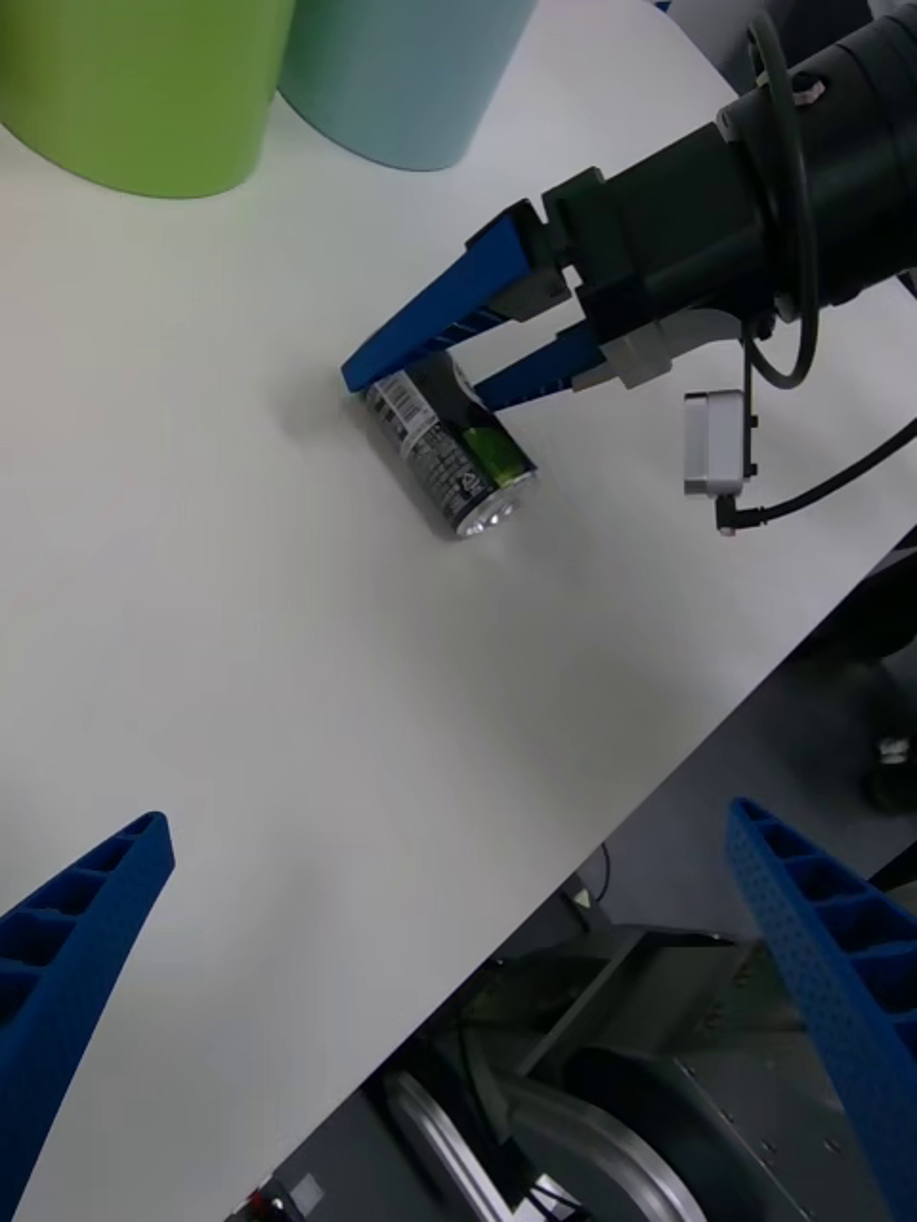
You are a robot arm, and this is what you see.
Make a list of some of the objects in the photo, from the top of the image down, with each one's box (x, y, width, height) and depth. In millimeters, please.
green bucket: [0, 0, 294, 197], 362 mm
light blue bucket: [281, 0, 256, 170], 458 mm

